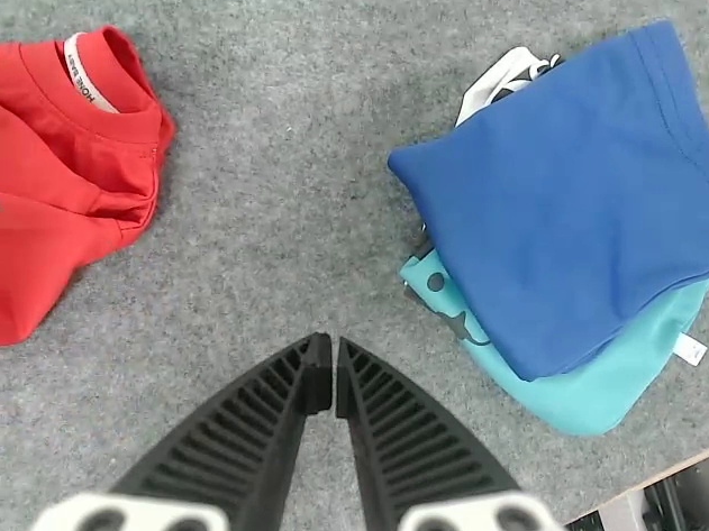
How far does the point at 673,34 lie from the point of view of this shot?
The camera is 26.2 cm from the point at 673,34.
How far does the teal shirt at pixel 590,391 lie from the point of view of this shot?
The camera is 26.2 cm from the teal shirt at pixel 590,391.
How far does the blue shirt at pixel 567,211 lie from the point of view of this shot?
The camera is 26.3 cm from the blue shirt at pixel 567,211.
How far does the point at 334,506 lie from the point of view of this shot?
The camera is 28.1 cm from the point at 334,506.
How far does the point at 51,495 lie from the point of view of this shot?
The camera is 26.0 cm from the point at 51,495.
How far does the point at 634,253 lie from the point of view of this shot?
The camera is 25.7 cm from the point at 634,253.
